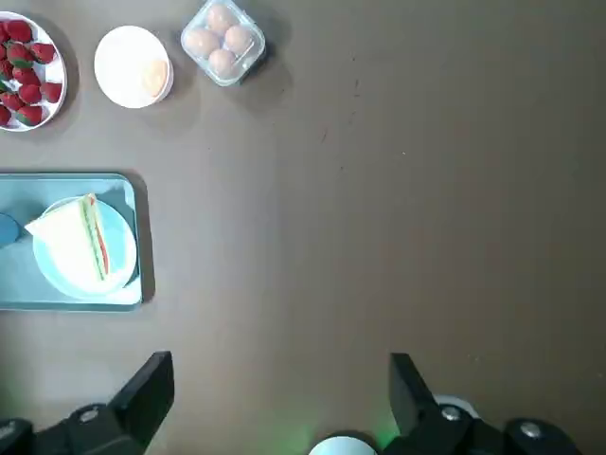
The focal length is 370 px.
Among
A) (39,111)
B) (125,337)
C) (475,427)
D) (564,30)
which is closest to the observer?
(475,427)

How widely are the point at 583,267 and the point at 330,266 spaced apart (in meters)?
0.42

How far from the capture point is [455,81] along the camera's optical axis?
22.42 inches

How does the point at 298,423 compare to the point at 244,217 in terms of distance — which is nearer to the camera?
the point at 244,217

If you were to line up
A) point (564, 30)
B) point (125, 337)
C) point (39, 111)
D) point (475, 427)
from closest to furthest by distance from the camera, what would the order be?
point (475, 427) < point (564, 30) < point (39, 111) < point (125, 337)

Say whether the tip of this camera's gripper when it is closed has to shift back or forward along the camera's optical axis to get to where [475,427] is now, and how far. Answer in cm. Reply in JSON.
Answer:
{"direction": "back", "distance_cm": 6.0}

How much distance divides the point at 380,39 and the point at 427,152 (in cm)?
19.0

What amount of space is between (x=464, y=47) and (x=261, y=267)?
0.48 meters

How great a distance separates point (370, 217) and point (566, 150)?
326 millimetres

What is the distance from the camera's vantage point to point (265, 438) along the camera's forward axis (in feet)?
2.33

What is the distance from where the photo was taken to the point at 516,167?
1.930ft

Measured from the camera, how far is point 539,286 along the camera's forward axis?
0.62m

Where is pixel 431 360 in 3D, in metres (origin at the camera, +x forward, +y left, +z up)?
(0.659, -0.229, -0.238)

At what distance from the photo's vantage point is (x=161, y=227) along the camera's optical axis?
25.28 inches

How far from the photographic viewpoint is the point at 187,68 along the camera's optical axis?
0.59 metres

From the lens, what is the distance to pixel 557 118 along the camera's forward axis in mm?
571

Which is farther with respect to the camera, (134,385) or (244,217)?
(244,217)

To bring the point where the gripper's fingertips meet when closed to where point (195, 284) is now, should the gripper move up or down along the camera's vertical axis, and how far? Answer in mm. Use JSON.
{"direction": "down", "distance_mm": 45}

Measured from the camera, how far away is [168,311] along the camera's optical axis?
0.67 m

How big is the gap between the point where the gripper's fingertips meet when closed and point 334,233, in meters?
0.48

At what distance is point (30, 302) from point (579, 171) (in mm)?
985

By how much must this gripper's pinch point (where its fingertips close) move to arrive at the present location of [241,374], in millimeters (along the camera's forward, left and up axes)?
(531, 109, -219)

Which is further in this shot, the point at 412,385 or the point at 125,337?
the point at 125,337

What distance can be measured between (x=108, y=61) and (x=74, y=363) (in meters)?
0.56

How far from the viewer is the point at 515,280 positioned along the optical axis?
0.62m

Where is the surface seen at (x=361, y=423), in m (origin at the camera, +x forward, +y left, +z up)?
(0.691, -0.108, -0.368)

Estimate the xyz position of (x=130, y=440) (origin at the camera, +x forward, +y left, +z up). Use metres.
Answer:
(0.085, 0.041, -0.049)
